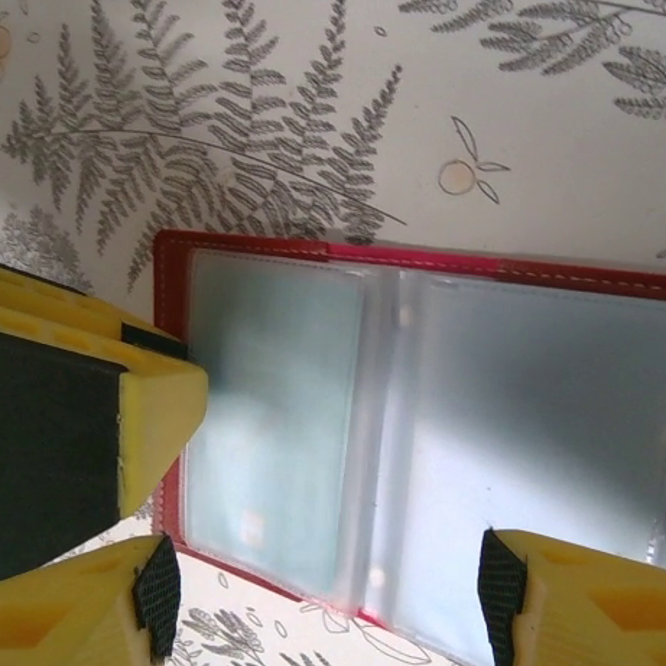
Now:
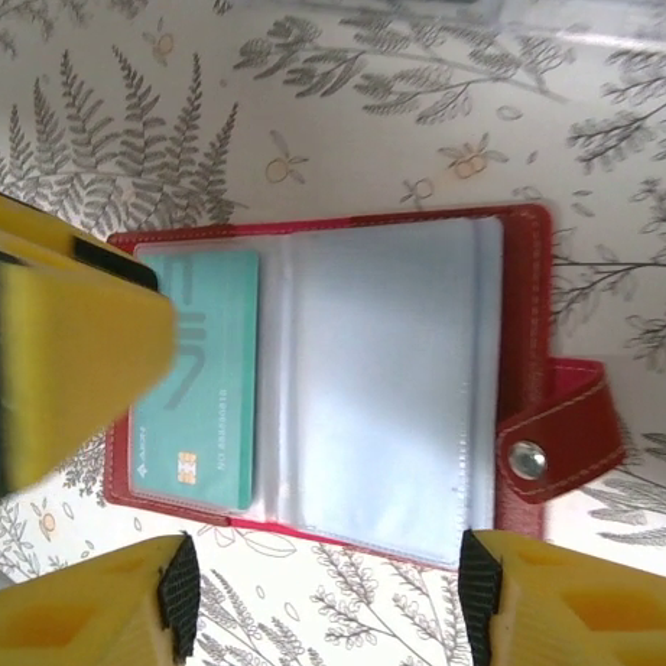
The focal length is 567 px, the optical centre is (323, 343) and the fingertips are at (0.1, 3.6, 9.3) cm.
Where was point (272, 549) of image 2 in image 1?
[399, 653]
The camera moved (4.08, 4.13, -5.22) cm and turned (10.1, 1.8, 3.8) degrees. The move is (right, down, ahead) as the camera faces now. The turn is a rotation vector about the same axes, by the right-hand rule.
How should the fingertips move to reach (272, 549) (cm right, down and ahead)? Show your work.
Match in image 1: (399, 653)
Lens distortion: small
Without the rotation = (399, 653) rotated by (-10.1, -1.8, -3.8) degrees = (416, 790)
Shift in y = 790 - 549 = 241 px
Pixels from centre = 790 - 343 = 447 px
Depth = (focal length * move down - pixels from centre * move ahead) / shift = (567 * 4.13 - 447 * (-5.22)) / 241 = (2341.71 - (-2333.34)) / 241 = 4675.05 / 241 = 19.4 cm
Right of the camera = (x - centre x) * depth / focal length = (272 - 323) * 19.4 / 567 = -1.7 cm
Down from the camera = (y - centre y) * depth / focal length = (549 - 343) * 19.4 / 567 = 7.0 cm
Offset = (right, down, depth) - fingertips = (-1.7, 7.0, 19.4) - (0.1, 3.6, 9.3) = (-1.8, 3.4, 10.1) cm
Would closing now pinch that exact spot? no
